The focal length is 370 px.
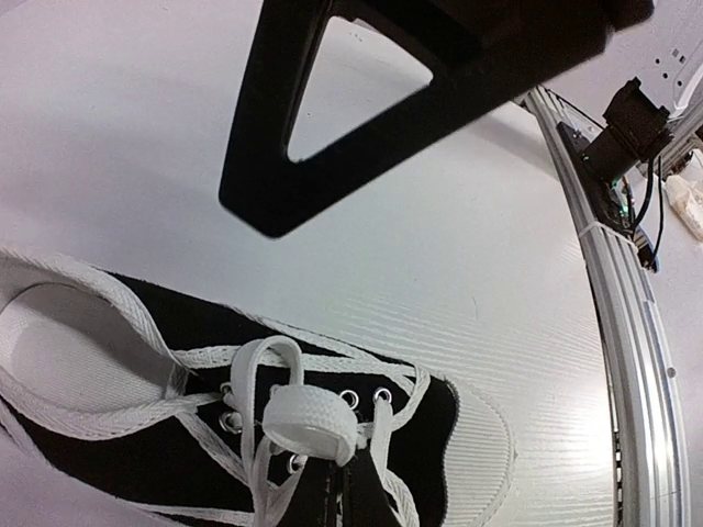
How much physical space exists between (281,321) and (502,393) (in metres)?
0.14

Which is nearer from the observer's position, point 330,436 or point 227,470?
point 330,436

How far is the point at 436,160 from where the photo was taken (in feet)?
1.04

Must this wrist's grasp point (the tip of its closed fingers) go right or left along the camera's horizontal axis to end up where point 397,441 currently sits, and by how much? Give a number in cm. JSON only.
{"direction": "right", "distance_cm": 2.2}

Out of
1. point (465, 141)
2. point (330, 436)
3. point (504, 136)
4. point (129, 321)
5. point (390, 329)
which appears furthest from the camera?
point (504, 136)

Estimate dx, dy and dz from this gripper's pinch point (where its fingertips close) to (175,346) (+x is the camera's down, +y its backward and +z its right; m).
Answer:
(-0.027, -0.006, -0.048)

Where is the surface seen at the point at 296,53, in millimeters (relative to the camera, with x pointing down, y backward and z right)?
(-35, -58, -8)

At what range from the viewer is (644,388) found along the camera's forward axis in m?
0.25

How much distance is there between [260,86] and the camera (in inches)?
2.40

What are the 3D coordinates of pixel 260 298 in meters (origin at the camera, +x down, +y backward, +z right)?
(0.021, -0.192, -0.042)

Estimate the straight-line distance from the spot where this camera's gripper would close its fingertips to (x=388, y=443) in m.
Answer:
0.04

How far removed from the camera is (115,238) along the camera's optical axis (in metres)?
0.18

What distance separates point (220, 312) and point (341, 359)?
0.05 metres

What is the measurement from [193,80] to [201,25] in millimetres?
116

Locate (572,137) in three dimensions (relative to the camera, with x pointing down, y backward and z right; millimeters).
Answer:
(-171, -448, 332)

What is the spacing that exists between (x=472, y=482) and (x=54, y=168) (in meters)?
0.29

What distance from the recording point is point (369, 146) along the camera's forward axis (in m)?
0.06

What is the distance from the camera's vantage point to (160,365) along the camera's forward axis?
0.400 ft

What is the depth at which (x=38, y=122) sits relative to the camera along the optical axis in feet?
0.65

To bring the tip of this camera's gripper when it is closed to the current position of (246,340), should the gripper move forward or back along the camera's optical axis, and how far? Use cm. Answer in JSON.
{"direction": "forward", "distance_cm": 2.1}

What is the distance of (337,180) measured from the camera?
0.218ft

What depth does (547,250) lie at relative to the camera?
0.31 m

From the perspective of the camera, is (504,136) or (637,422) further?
(504,136)

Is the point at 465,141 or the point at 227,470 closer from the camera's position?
the point at 227,470

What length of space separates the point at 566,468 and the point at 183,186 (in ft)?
1.02

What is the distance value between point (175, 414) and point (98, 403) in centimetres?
4.6

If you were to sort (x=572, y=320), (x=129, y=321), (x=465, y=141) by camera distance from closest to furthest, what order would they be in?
(x=129, y=321) < (x=572, y=320) < (x=465, y=141)
